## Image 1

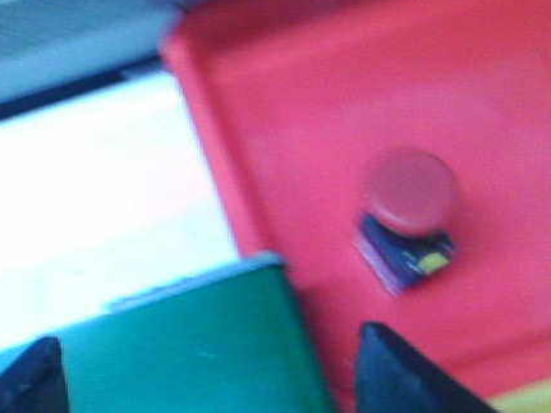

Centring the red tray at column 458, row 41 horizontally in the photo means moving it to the left.
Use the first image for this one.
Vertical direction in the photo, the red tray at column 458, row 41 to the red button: down.
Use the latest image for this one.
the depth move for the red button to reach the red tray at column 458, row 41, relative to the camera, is farther
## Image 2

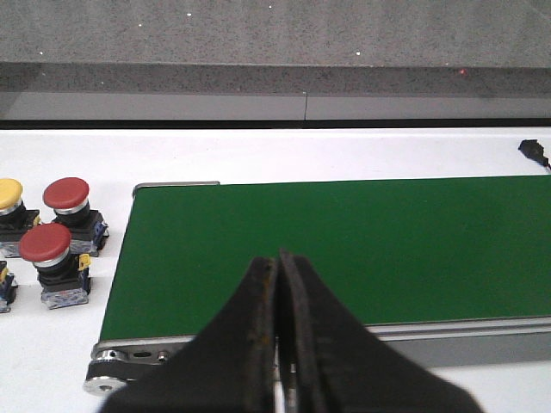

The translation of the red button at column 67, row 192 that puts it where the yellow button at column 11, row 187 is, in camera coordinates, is 51 mm left, 5 mm up and 2 mm forward.
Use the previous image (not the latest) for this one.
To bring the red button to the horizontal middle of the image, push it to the left.
